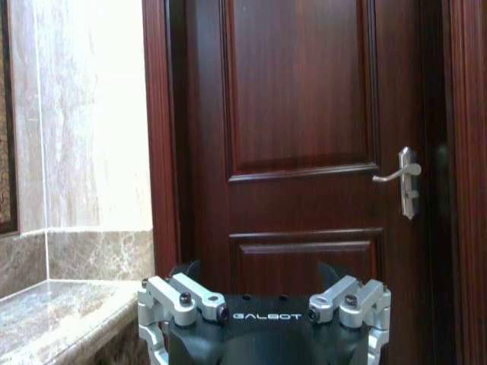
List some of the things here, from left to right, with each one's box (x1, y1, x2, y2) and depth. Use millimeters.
brown wooden door: [186, 0, 433, 365], 706 mm
silver door handle: [373, 147, 422, 220], 614 mm

